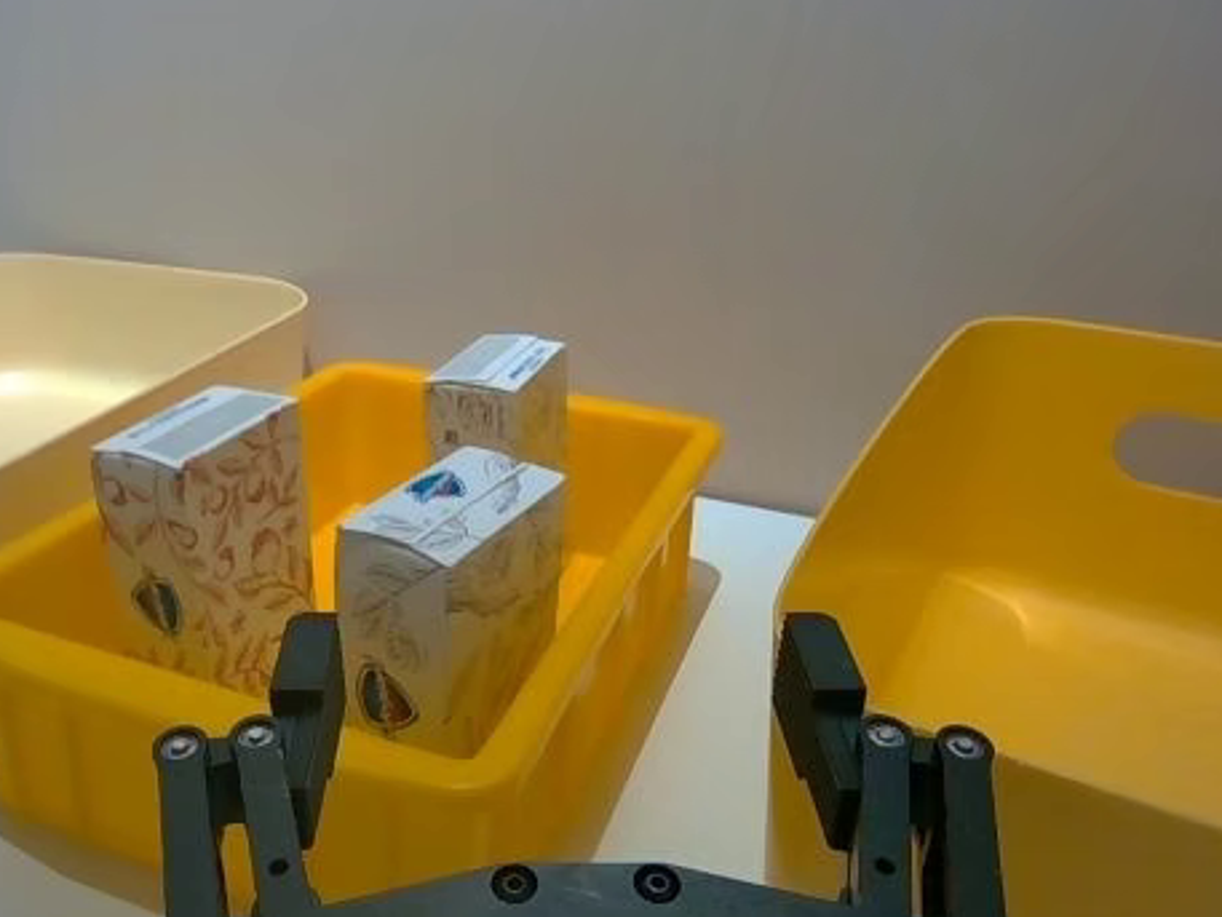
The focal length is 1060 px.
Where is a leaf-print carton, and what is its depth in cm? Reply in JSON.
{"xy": [201, 485], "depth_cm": 30.7}
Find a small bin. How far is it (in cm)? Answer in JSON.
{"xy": [70, 712], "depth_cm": 26.8}
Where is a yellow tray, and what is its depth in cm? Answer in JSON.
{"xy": [1140, 637], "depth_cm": 40.7}
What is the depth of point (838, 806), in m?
0.145
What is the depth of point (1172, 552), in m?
0.402
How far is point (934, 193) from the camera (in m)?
0.442
